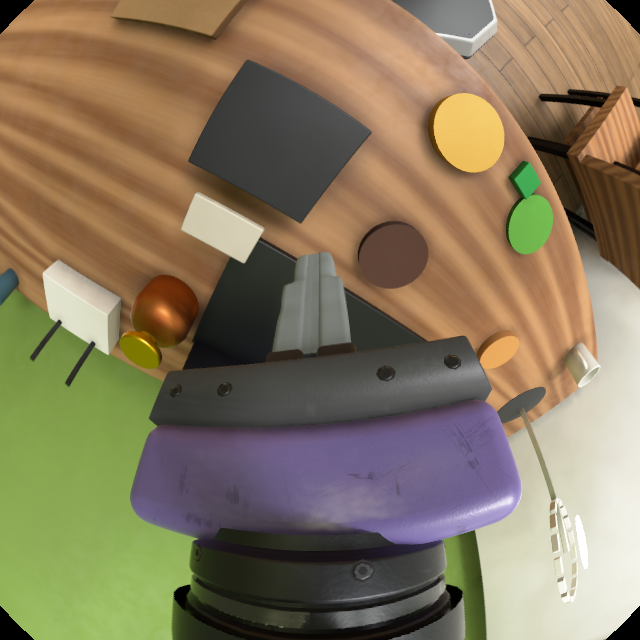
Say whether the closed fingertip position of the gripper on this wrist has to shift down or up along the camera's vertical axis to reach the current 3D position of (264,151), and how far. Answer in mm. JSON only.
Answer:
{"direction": "up", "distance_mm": 132}

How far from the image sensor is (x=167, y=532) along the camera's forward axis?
386mm

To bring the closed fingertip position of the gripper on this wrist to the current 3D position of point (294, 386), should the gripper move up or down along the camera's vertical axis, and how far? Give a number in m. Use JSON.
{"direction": "down", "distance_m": 0.044}

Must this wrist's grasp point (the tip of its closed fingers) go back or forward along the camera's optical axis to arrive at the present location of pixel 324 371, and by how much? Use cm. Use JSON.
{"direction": "back", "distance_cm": 8.6}

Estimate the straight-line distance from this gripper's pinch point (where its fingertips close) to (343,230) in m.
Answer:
0.187

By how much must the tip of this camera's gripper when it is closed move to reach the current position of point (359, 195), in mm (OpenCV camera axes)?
(49, -122, 133)

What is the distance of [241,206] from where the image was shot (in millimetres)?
290

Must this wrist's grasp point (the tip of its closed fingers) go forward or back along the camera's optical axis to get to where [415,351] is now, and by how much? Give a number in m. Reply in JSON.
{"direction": "back", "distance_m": 0.087}

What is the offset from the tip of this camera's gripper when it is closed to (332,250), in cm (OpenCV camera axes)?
(1.8, -6.5, 18.1)

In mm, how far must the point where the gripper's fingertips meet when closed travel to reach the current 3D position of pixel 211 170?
173

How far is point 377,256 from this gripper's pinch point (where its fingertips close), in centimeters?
19.5

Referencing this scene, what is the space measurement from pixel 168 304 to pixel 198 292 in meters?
0.062

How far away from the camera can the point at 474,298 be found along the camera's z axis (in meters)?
0.381

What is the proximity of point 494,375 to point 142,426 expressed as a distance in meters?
0.911

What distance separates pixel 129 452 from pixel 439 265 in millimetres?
778

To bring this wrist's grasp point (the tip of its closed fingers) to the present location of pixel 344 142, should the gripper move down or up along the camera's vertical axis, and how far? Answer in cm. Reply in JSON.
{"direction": "up", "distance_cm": 13.7}

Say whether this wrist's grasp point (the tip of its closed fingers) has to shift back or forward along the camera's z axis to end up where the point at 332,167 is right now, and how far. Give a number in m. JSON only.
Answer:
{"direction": "forward", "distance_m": 0.065}

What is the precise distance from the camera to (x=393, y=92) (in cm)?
19.8

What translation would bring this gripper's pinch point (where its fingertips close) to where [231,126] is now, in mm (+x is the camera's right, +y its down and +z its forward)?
(-82, -154, 34)

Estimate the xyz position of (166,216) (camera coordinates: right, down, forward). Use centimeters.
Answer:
(-20.9, -14.1, 29.0)
